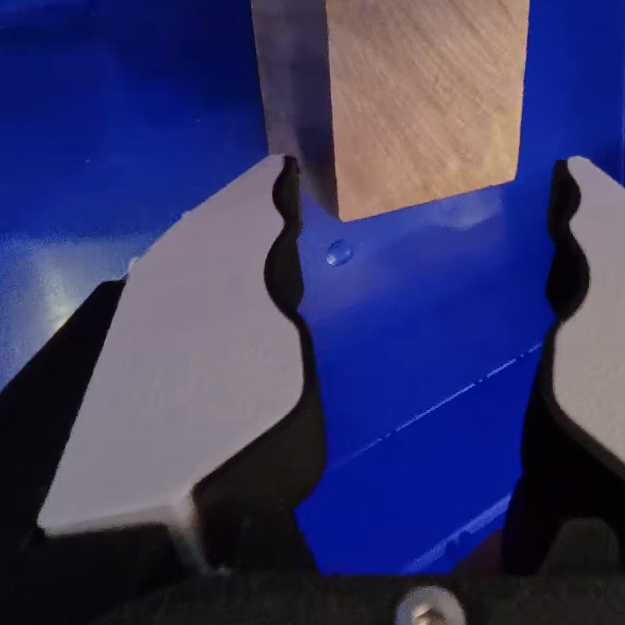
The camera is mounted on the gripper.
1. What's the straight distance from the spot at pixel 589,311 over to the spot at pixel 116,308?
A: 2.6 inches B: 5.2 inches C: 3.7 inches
A
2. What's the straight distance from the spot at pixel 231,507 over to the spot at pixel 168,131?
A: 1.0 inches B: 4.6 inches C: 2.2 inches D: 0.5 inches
B
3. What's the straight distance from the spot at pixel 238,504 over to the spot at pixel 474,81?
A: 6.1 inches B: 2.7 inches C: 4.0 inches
C
